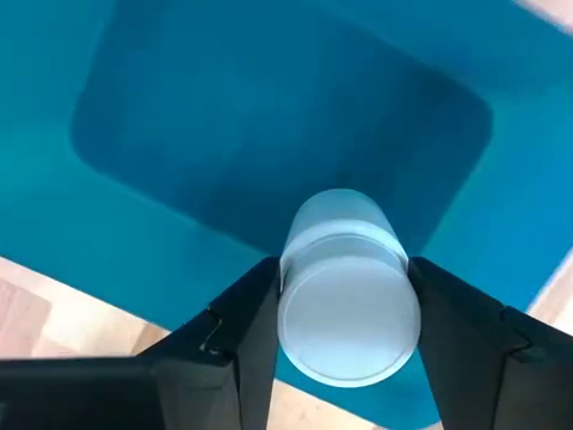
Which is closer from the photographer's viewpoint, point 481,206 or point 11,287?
point 481,206

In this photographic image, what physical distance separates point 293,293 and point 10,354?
192 millimetres

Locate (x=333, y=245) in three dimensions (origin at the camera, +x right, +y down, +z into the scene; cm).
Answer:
(1.2, 0.8, 9.9)

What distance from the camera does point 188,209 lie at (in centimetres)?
18.2

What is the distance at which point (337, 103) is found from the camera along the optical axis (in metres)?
0.163

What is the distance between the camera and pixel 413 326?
9.2 centimetres

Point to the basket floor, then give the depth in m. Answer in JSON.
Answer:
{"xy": [234, 133], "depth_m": 0.170}

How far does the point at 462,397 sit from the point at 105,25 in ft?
0.580

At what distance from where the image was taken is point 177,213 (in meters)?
0.182

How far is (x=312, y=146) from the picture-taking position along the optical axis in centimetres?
16.9

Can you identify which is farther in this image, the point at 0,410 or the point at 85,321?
the point at 85,321

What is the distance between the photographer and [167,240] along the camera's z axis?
17.5 cm

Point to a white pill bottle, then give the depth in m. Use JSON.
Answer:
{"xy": [340, 233], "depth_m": 0.105}

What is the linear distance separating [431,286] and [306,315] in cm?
3.0

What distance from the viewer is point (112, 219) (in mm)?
167

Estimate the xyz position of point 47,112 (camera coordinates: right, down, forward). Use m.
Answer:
(-0.097, -0.041, 0.164)

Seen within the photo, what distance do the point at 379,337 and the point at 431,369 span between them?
0.55 inches

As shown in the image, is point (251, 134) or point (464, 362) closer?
point (464, 362)

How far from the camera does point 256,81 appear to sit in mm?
163
